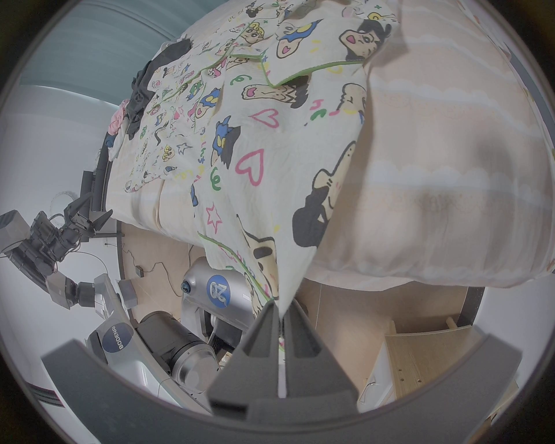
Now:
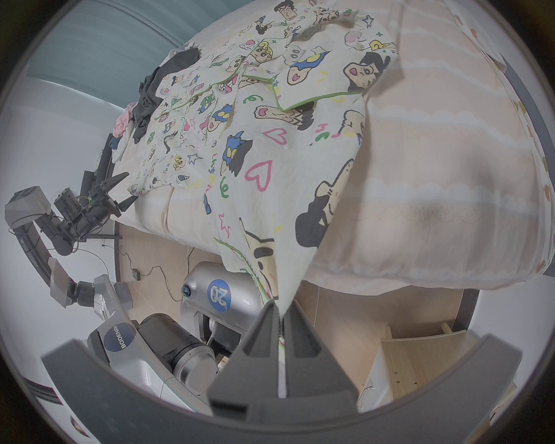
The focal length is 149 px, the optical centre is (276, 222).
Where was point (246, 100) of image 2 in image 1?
[233, 81]
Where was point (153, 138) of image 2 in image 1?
[145, 132]
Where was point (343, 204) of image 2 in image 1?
[345, 193]
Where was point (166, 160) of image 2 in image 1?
[156, 153]
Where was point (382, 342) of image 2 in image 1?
[386, 337]
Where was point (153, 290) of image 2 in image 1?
[156, 287]
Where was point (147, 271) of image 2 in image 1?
[150, 268]
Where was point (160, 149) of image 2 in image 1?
[151, 142]
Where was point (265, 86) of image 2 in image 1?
[254, 65]
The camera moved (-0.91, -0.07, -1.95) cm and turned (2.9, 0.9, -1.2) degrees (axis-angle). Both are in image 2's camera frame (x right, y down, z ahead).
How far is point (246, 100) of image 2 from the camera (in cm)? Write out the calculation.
In image 1: (233, 81)
Lens distortion: too large to triangulate
Estimated depth ≈ 13.1 cm
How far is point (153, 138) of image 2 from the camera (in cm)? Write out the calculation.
In image 1: (145, 132)
Lens distortion: too large to triangulate
Estimated depth ≈ 31.9 cm
